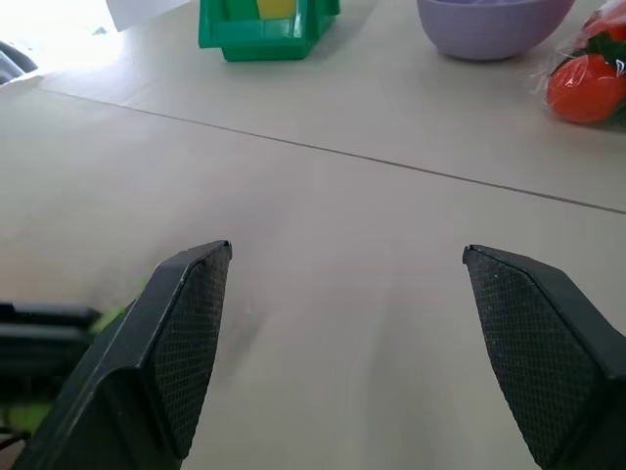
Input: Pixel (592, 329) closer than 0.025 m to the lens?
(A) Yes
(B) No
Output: (B) No
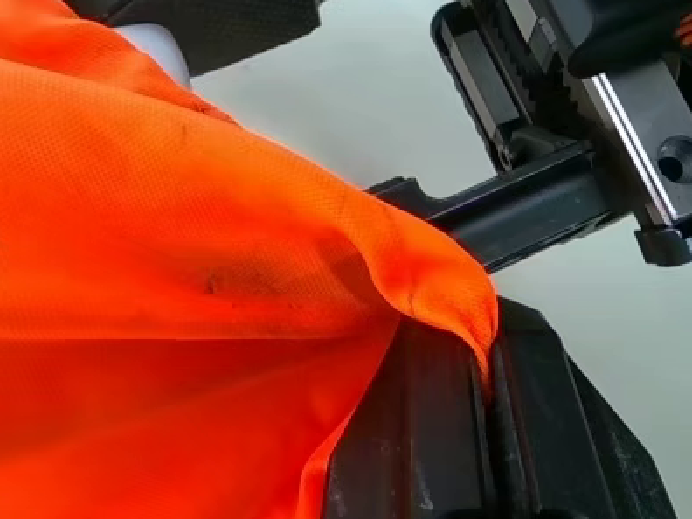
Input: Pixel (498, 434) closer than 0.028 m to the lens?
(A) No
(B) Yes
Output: (A) No
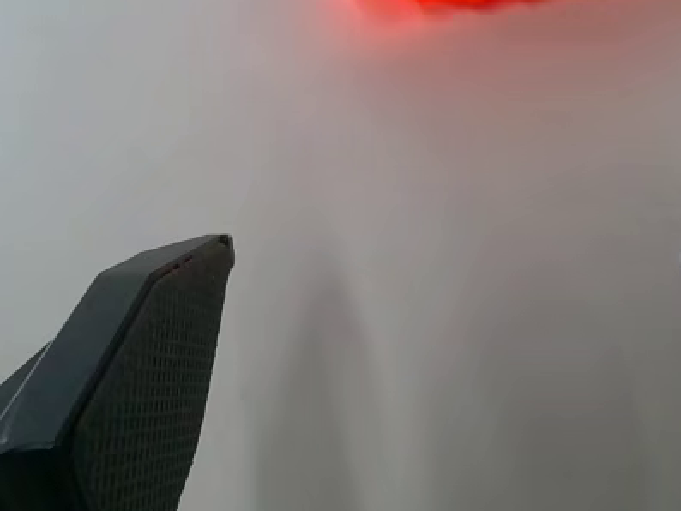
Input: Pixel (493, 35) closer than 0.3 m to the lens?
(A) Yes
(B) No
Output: (A) Yes
